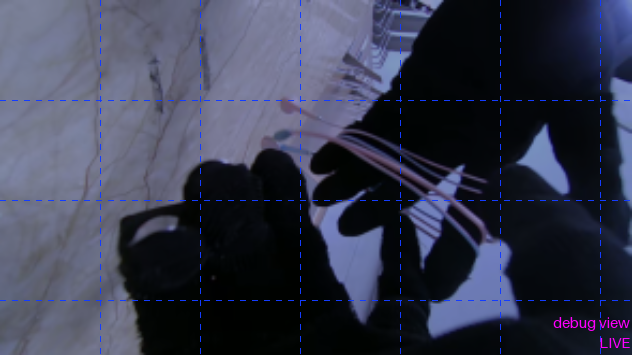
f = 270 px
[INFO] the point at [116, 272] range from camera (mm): 228
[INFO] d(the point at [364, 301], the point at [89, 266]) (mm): 427
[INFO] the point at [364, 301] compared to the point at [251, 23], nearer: point at [251, 23]
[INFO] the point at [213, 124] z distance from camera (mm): 278
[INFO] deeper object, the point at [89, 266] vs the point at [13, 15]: point at [89, 266]
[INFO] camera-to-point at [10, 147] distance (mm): 123
